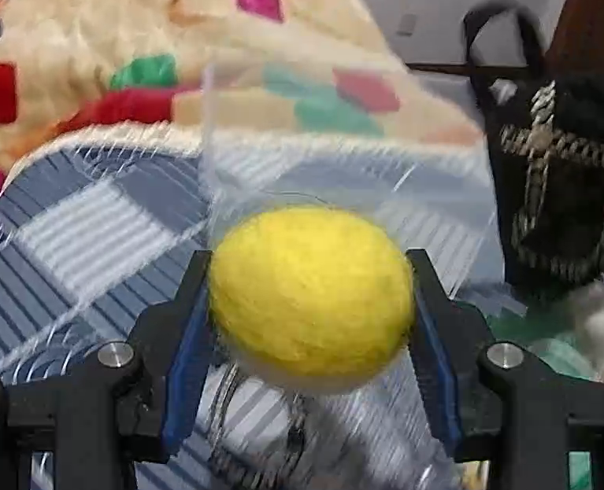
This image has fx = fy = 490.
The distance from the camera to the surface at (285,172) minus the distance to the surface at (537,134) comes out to 17.3 cm.
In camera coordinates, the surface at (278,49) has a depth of 64.2 cm.
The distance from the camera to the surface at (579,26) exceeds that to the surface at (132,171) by 151.5 cm.
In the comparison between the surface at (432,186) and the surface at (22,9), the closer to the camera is the surface at (432,186).
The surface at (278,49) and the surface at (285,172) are 37.0 cm apart.
